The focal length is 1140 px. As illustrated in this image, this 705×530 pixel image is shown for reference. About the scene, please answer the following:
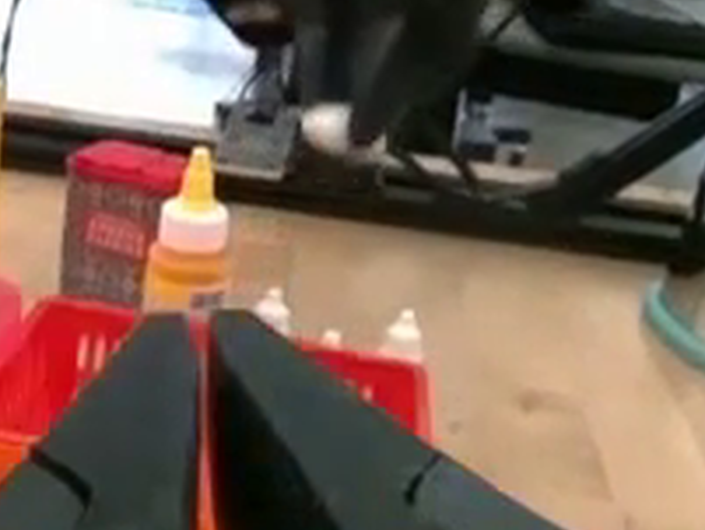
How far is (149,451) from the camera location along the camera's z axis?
0.249 feet

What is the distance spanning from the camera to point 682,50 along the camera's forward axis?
3.491 feet

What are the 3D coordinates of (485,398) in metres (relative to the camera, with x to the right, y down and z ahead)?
(0.057, 0.060, 0.556)

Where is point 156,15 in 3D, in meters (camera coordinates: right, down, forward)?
(-0.226, -0.288, 1.286)

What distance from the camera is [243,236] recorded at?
70.0cm

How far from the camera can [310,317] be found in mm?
606

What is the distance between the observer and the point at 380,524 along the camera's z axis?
0.070 meters

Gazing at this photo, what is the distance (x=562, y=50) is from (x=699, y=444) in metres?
0.586

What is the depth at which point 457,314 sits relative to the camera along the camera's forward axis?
0.643 m

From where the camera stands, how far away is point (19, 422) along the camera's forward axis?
403mm

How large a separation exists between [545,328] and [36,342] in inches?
12.09

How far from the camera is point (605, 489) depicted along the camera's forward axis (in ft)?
1.637

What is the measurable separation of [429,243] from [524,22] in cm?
42.6

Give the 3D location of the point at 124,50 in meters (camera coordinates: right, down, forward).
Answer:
(-0.248, -0.233, 1.211)

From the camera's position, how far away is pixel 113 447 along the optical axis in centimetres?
7.6

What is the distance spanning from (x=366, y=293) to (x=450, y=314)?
46mm
